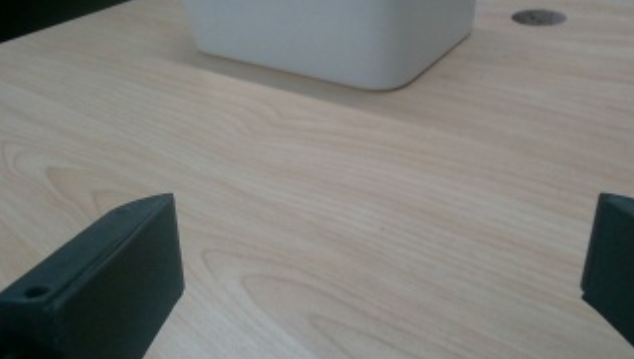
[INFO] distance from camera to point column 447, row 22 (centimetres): 33.5
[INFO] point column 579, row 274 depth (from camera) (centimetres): 17.0
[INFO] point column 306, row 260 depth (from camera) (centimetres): 19.9
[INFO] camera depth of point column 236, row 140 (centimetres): 29.2
